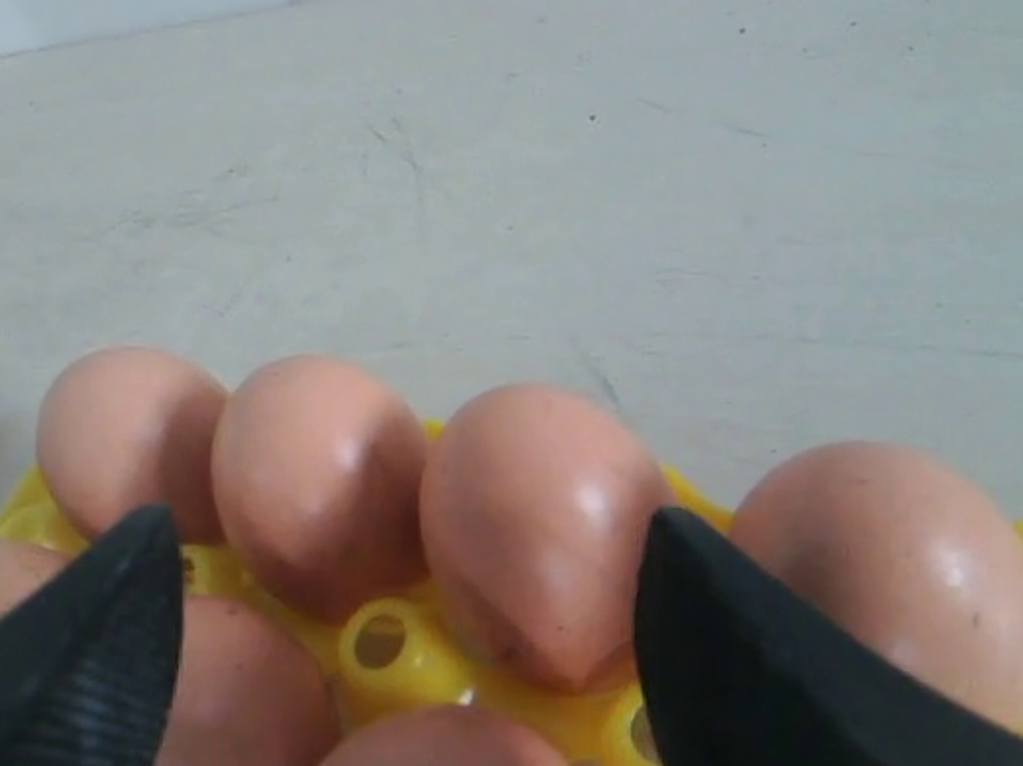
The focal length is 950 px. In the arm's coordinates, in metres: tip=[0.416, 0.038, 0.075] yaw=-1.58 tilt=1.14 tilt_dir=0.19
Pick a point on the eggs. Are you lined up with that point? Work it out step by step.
Eggs: pixel (538, 534)
Spot straight below the gripper: (515, 698)
Error right in the picture: about 0.011 m
Error up in the picture: about 0.015 m
Picture right, in the arm's axes = (cos(yaw), sin(yaw)) = (cos(-1.58), sin(-1.58)) = (-0.009, -1.000)
Picture up, in the arm's axes = (-sin(yaw), cos(yaw)) = (1.000, -0.009)
Move = error right * picture right + error up * picture up = 0.011 * (-0.009, -1.000) + 0.015 * (1.000, -0.009) = (0.015, -0.011) m
Target = tip + move = (0.416, 0.038) + (0.015, -0.011) = (0.431, 0.027) m
Distance to move = sqrt(0.015^2 + (-0.011)^2) = 0.019 m
Lined up (within 0.02 m)? 0.019 < 0.02, so yes
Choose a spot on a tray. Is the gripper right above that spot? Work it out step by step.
Tray: pixel (383, 638)
Spot straight below the gripper: (515, 698)
Error right in the picture: about -0.022 m
Error up in the picture: about 0.013 m
Picture right, in the arm's axes = (cos(yaw), sin(yaw)) = (cos(-1.58), sin(-1.58)) = (-0.009, -1.000)
Picture up, in the arm's axes = (-sin(yaw), cos(yaw)) = (1.000, -0.009)
Move = error right * picture right + error up * picture up = -0.022 * (-0.009, -1.000) + 0.013 * (1.000, -0.009) = (0.013, 0.022) m
Target = tip + move = (0.416, 0.038) + (0.013, 0.022) = (0.429, 0.060) m
Distance to move = sqrt(0.013^2 + 0.022^2) = 0.026 m
Lined up (within 0.02 m)? 0.026 >= 0.02, so no
